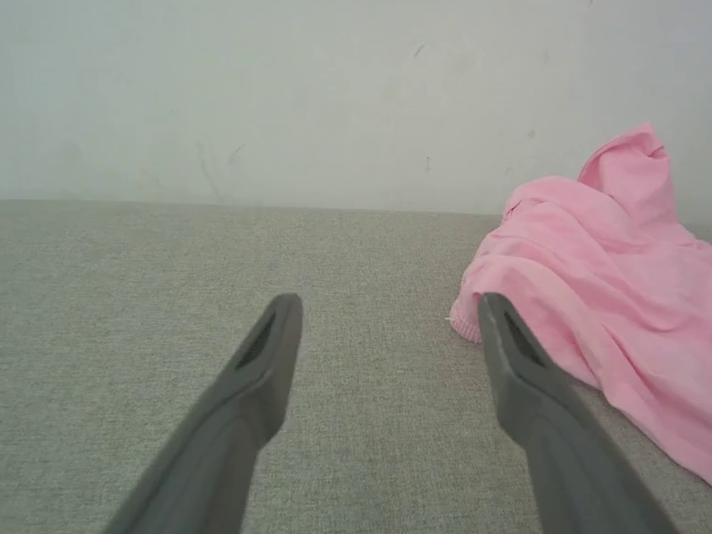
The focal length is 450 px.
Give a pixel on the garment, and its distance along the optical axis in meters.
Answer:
(691, 354), 0.220 meters

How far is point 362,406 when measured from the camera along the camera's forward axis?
0.214 metres

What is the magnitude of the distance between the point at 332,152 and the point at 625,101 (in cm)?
38.2

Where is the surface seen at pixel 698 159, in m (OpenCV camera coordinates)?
(0.485, -0.154, 0.579)

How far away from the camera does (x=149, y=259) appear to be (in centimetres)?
32.6

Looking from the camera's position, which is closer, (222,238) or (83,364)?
(83,364)

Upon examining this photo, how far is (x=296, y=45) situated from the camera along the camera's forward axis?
504mm

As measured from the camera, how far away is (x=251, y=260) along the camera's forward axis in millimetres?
327

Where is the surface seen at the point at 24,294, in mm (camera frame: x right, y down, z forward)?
(-200, 17, 287)

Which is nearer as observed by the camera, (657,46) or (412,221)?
(412,221)

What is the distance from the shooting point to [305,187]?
0.590 meters

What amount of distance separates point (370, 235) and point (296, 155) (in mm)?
240

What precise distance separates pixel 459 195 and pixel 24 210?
46.6 centimetres

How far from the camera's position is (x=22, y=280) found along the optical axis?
0.301 meters

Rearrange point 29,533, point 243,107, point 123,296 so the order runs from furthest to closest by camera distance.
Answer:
point 243,107 → point 123,296 → point 29,533

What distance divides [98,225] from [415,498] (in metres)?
0.325

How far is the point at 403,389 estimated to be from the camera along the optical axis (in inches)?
8.80

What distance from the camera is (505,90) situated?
0.530m
